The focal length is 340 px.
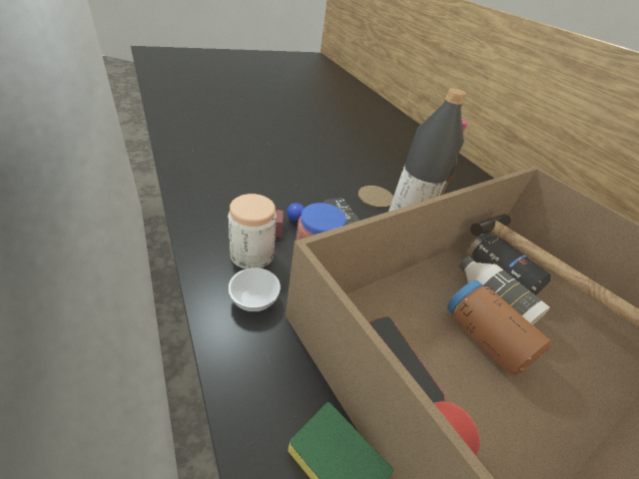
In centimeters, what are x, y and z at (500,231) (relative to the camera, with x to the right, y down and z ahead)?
(36.1, -1.7, 67.9)

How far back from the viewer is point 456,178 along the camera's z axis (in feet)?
3.309

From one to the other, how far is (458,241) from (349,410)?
459 millimetres

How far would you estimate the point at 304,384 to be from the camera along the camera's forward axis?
48.7 centimetres

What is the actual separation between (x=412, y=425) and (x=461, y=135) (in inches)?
19.19

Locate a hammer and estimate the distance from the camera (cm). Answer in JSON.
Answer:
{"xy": [556, 266], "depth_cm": 61.1}

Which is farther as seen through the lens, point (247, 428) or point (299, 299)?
point (299, 299)

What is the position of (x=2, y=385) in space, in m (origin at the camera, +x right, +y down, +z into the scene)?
(-0.210, 0.097, 0.226)

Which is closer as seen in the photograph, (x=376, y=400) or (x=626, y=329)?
(x=376, y=400)

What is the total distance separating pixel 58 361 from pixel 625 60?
108.7 cm

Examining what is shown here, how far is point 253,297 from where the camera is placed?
0.581m

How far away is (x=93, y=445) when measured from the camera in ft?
1.231

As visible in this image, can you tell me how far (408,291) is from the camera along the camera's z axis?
0.643 metres

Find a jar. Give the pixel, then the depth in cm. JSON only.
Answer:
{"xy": [497, 327], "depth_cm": 52.4}

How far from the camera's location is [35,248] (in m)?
0.327

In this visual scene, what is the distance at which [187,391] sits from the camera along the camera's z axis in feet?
4.248

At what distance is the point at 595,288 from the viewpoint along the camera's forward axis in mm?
572

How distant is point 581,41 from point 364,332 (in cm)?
87.8

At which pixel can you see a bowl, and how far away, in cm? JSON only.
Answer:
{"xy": [254, 288], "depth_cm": 59.6}

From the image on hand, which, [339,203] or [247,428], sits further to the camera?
[339,203]

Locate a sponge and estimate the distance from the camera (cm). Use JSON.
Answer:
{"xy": [335, 449], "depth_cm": 40.2}
